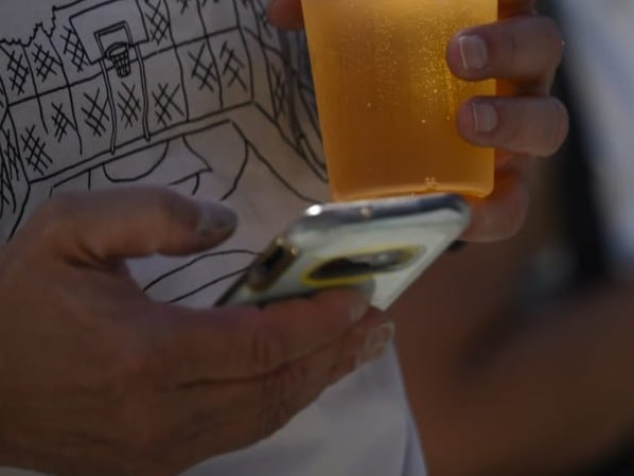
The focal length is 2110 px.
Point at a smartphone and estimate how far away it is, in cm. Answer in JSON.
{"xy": [354, 248], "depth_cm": 76.0}
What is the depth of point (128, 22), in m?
0.850
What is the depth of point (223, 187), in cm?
86.9
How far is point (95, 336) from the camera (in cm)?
75.1
